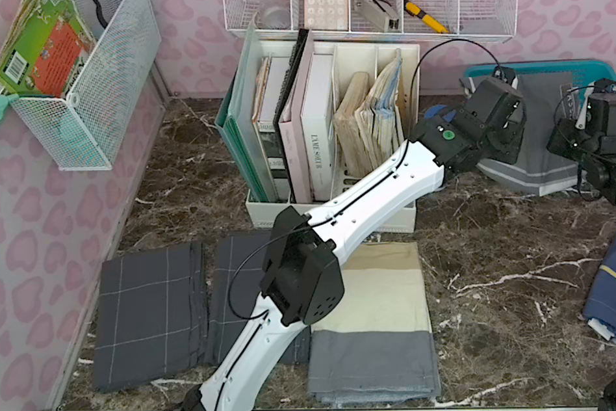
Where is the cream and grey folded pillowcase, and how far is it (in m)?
(377, 346), 0.830 m
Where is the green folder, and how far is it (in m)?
(234, 124), 0.771 m
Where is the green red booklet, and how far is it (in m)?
(49, 41), 0.748 m
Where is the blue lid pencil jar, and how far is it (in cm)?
(451, 116), 68.4 cm
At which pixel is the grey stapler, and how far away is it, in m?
(375, 8), 1.009 m
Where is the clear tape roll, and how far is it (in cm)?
(277, 19), 100.0 cm
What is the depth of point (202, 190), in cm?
105.4
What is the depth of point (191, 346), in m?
0.823
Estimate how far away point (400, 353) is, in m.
0.820
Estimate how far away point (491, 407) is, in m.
0.784
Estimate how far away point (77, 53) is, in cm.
82.0
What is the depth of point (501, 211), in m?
1.016
